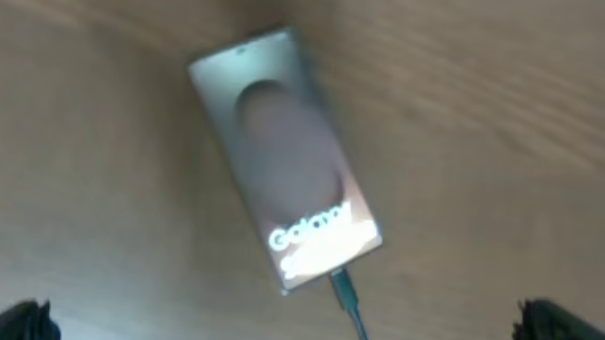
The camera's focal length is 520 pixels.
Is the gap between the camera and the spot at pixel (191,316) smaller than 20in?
yes
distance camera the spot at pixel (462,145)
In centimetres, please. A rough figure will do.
about 38cm
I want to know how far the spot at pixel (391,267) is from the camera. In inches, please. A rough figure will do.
about 14in
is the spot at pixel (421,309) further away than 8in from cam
yes
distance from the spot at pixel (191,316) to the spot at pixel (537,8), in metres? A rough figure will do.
about 0.36m
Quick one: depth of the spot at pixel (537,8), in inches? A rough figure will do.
about 17in
